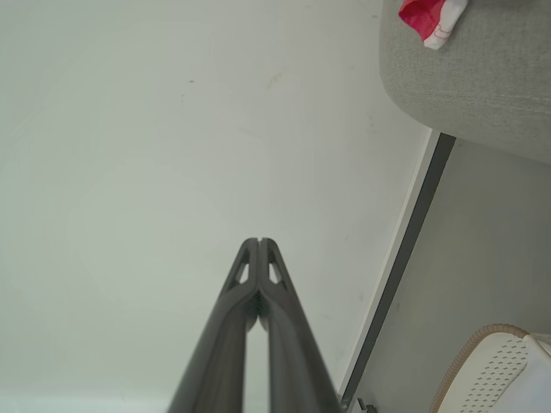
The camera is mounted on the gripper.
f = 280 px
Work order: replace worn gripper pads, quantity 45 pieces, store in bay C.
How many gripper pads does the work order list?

45 pieces

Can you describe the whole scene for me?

A smooth, pale surface with a few small marks fills most of the view, and a dark two-fingered gripper reaches in from the bottom. Along the right side are a grey fabric-covered object with a red and white item on it, a dark strip along the pale surface's edge, and a cream-coloured object with rows of small holes.

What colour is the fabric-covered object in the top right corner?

It is grey.

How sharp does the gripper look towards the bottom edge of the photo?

Blurry and out of focus.

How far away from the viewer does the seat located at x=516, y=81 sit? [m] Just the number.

0.183

